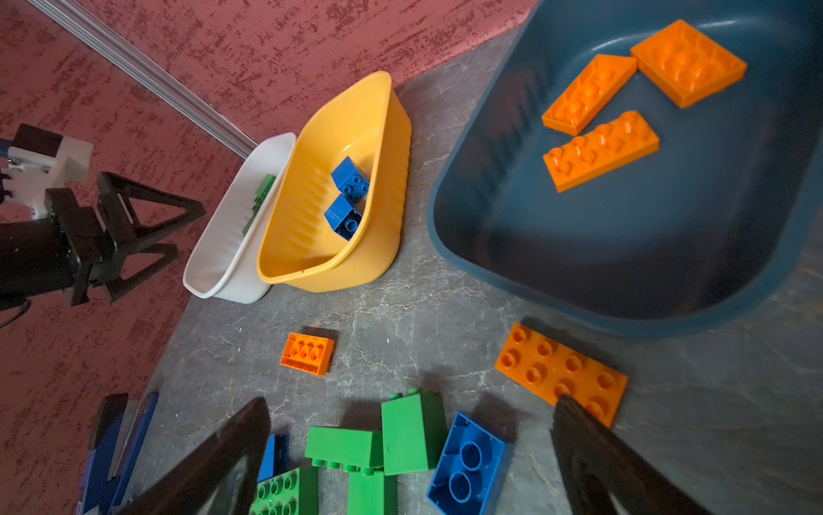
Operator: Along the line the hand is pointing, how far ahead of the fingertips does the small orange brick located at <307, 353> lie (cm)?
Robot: 15.9 cm
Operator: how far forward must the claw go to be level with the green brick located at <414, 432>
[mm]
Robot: 50 mm
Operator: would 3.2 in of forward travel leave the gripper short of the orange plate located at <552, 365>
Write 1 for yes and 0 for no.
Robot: 0
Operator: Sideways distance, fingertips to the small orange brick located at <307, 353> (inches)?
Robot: 3.9 in to the left
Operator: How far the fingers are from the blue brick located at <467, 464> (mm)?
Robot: 101 mm
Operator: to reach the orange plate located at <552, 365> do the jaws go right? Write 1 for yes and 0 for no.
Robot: 1
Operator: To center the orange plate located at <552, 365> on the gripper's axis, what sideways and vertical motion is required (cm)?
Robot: 8.8 cm to the right, 4.6 cm down
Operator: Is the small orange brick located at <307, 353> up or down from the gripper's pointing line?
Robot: down
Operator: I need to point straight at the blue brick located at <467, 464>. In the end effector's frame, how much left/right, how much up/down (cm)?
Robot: 3.6 cm to the right, 8.8 cm down
